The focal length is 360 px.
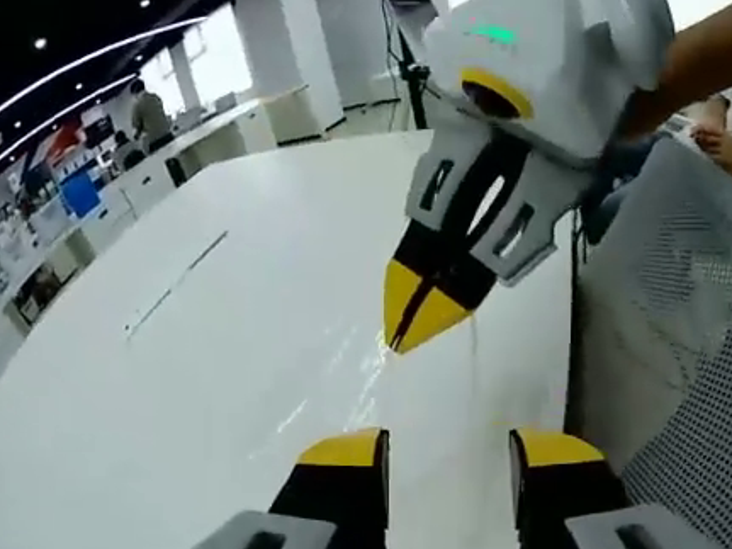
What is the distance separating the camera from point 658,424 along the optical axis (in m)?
0.15

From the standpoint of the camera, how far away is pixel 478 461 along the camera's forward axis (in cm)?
21.2

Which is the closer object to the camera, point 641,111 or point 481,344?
point 641,111

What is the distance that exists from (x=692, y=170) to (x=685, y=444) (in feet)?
0.61

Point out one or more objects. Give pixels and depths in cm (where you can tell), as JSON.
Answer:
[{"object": "clear resealable bag", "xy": [384, 364]}, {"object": "white table", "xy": [146, 364], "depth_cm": 40.8}]

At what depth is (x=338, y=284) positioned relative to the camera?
41.8 centimetres

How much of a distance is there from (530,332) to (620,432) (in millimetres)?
121

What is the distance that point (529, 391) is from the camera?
0.785 feet

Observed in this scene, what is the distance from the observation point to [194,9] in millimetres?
4148

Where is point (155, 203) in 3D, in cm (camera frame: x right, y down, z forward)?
(-156.3, -48.2, 225.9)

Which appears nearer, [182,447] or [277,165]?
[182,447]

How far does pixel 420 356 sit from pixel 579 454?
228 mm

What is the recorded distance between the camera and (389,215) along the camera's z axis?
51.8 cm

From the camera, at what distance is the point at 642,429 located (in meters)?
0.16

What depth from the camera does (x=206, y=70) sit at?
16.387 ft

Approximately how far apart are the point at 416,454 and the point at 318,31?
5036 mm

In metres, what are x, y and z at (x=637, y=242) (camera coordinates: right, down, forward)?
(0.212, -0.025, 0.223)
